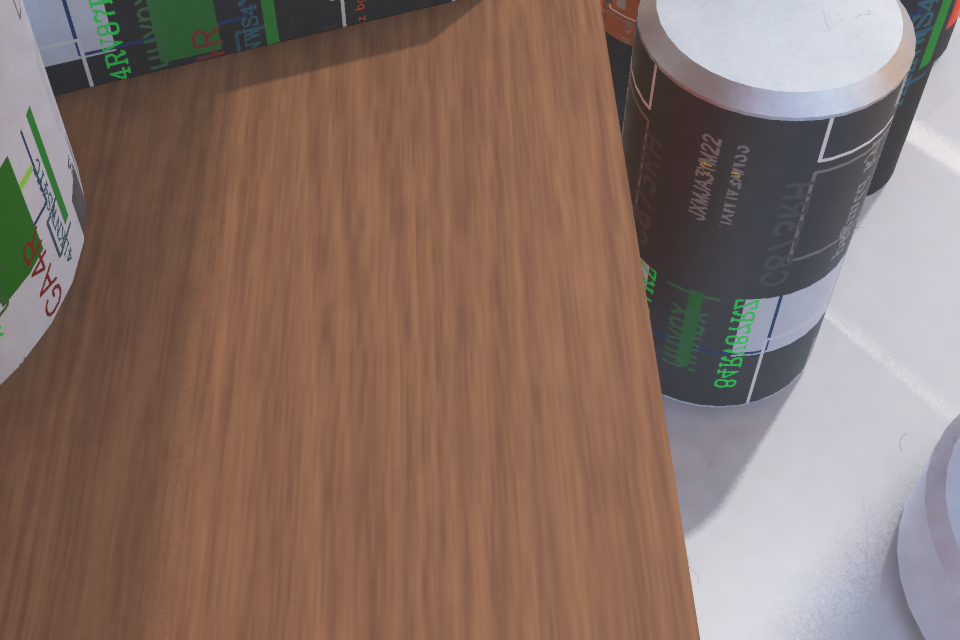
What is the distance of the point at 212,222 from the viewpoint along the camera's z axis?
0.191m

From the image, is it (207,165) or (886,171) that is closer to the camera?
(207,165)

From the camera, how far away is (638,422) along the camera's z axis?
0.555 ft

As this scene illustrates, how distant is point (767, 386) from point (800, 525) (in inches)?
1.63

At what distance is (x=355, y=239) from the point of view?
0.189 metres

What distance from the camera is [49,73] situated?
0.666 feet

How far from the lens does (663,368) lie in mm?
370

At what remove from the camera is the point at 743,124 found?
29.2 centimetres

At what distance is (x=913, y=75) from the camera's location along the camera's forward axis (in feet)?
1.299

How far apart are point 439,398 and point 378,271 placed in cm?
2.4

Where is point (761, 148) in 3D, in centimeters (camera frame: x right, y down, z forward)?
(6.5, -3.9, 29.6)

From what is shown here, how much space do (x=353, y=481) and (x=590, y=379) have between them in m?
0.035

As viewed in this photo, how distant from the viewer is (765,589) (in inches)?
13.59

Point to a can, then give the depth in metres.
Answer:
(752,176), 0.303 metres

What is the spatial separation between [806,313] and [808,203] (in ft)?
0.164

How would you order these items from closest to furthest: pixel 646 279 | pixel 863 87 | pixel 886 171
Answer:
pixel 863 87
pixel 646 279
pixel 886 171

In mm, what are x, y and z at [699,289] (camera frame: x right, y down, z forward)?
(58, -8, 339)

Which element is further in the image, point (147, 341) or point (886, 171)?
point (886, 171)
